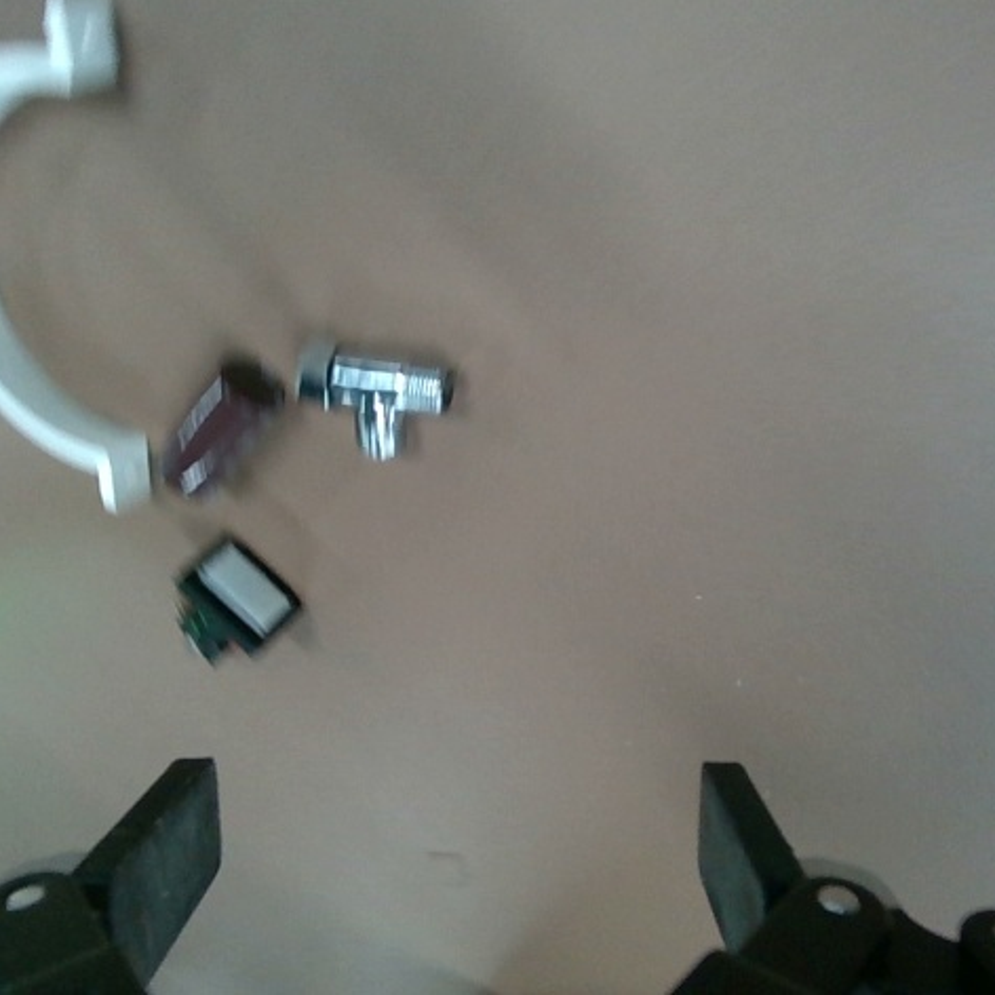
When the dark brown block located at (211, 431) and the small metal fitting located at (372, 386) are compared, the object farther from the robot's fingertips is the dark brown block.
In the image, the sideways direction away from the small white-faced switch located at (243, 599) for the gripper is right.
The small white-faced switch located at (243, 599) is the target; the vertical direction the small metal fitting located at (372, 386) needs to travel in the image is down.
